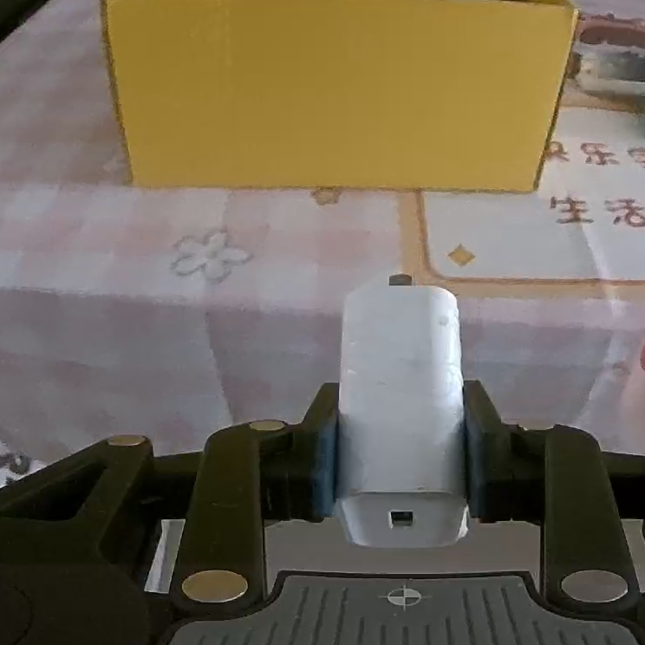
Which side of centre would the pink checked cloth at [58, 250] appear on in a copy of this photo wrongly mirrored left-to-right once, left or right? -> right
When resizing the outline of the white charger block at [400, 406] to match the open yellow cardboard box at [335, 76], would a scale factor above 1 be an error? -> no
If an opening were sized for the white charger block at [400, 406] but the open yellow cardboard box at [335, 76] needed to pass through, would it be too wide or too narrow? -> too narrow
